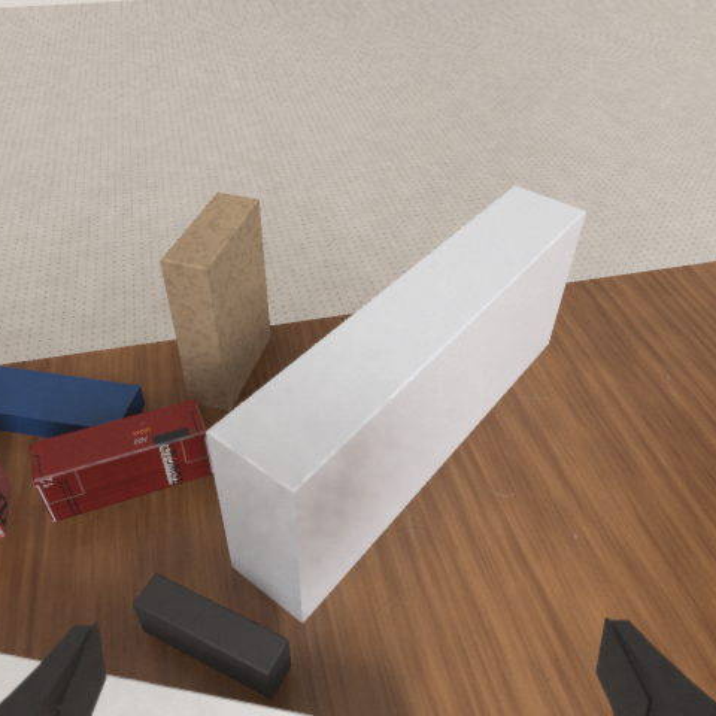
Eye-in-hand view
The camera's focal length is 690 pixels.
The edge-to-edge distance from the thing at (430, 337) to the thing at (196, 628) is 0.6 inches.
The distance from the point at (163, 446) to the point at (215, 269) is 3.1 inches.
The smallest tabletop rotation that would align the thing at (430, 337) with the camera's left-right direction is 52°.
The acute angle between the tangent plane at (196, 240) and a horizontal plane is 0°.
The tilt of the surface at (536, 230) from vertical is 90°.
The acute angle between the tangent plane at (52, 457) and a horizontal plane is 0°.
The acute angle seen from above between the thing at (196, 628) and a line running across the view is 25°.
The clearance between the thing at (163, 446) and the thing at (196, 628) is 2.1 inches.
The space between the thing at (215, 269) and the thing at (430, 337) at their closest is 2.4 inches.
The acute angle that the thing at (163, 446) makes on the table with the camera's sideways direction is 23°.
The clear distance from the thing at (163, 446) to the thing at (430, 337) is 1.6 inches.
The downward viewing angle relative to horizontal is 43°.
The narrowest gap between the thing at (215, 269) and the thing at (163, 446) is 0.8 inches.
